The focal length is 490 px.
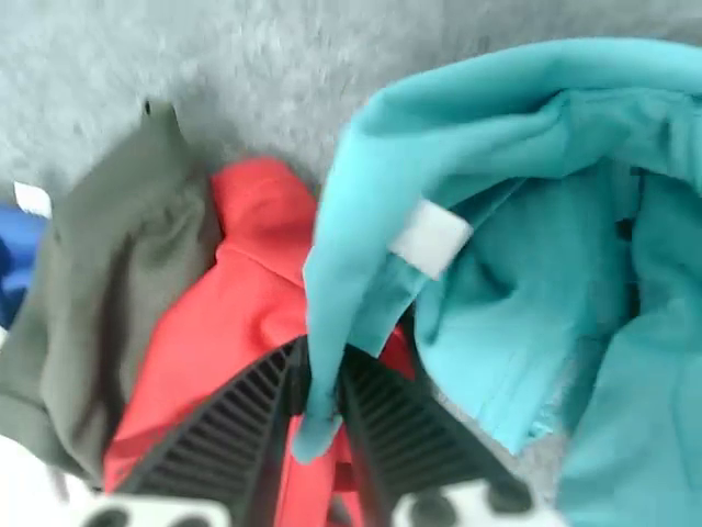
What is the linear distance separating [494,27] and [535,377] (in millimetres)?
127

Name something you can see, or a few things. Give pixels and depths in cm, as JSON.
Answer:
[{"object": "red shirt", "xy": [242, 309], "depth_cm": 17.0}, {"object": "white label", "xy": [430, 237], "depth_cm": 9.9}, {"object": "olive shirt", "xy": [122, 286], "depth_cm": 17.6}]

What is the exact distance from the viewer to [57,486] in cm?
22.1

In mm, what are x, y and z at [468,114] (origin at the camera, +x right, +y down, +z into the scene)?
(28, -35, 118)

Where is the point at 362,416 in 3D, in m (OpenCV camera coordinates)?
(0.003, 0.031, 0.100)

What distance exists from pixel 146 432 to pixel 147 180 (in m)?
0.094

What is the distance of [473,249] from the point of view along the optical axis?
161mm

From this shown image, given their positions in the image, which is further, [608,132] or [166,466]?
[608,132]

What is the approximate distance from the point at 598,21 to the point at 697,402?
0.132 m

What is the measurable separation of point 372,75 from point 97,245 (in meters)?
0.121

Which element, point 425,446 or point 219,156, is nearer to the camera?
point 425,446

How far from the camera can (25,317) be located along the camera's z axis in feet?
0.721

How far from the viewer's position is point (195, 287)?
170mm

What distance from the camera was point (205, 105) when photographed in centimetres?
21.8

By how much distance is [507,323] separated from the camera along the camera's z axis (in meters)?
0.154

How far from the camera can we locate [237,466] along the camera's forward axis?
0.085m

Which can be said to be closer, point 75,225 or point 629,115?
point 629,115

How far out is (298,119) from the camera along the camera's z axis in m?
0.208
